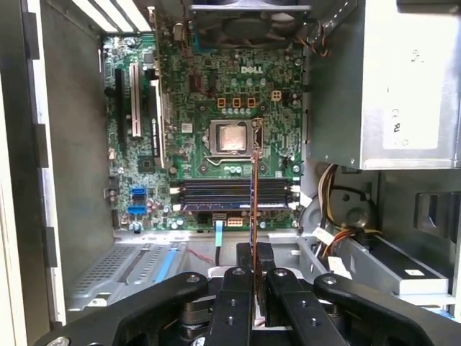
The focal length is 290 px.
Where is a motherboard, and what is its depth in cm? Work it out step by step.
Pixel: (192, 108)
Edges: (107, 128), (302, 124)
Size in the image = √((302 - 107)² + (128 - 124)²) = 195 px
Physical size ≈ 24.7 cm
Distance from the camera = focal length · physical size / size in the image = 290 · 24.7 / 195 = 36.7 cm
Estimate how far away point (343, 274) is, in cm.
26.4
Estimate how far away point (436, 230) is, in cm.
23.3
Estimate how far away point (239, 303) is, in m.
0.092
